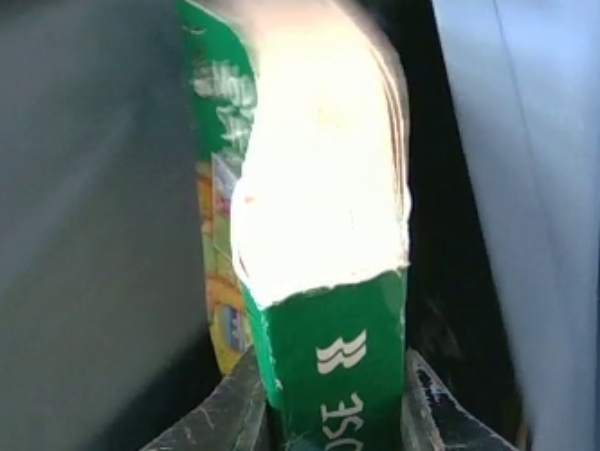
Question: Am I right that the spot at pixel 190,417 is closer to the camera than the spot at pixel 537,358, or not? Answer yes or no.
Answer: yes

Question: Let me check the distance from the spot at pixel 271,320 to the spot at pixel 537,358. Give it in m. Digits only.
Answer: 0.088

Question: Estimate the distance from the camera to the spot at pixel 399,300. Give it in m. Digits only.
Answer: 0.100

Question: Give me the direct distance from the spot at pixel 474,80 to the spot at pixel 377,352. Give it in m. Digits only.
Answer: 0.081

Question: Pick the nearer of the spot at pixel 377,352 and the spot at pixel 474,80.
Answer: spot at pixel 377,352

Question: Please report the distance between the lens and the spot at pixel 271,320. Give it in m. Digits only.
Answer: 0.096

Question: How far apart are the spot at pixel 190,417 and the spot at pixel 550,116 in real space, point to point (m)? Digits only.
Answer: 0.102

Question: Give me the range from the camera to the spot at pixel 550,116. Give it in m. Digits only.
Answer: 0.155

